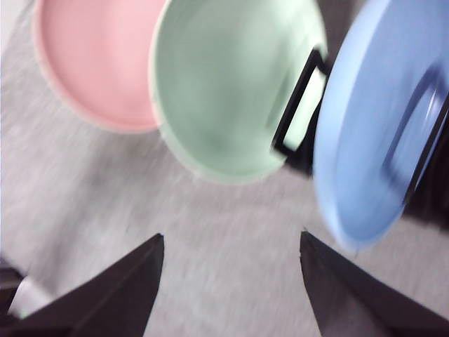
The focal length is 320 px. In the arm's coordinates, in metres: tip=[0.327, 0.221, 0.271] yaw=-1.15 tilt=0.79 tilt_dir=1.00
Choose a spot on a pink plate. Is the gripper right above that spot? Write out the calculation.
Pink plate: pixel (99, 62)
Spot straight below the gripper: (339, 251)
Gap right in the image ≈ -0.237 m
Gap up in the image ≈ 0.213 m
Image right, in the arm's axes = (cos(yaw), sin(yaw)) = (cos(-1.15), sin(-1.15)) = (0.408, -0.913)
Image up, in the arm's axes = (-sin(yaw), cos(yaw)) = (0.913, 0.408)
Move = gap right × image right + gap up × image up = -0.237 × (0.408, -0.913) + 0.213 × (0.913, 0.408) = (0.098, 0.303) m
New position = tip + move = (0.327, 0.221) + (0.098, 0.303) = (0.425, 0.524) m
Length of the move = √(0.098² + 0.303²) = 0.318 m
Lined up (within 0.02 m)? 0.318 ≥ 0.02, so no
